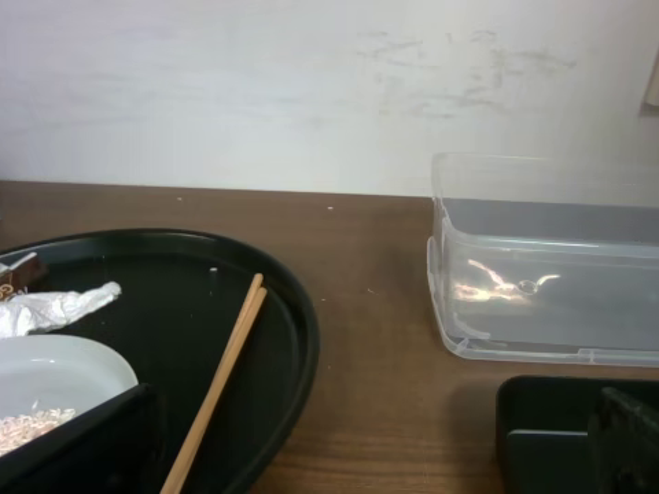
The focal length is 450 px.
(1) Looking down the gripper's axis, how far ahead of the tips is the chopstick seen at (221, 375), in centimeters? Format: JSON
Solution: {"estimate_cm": 16.4}
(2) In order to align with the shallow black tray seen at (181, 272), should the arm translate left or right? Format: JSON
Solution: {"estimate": "left"}
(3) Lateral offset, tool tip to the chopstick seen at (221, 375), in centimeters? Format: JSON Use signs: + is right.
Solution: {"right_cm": -10.5}
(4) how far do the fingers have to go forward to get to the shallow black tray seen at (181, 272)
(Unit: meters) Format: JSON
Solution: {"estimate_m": 0.307}
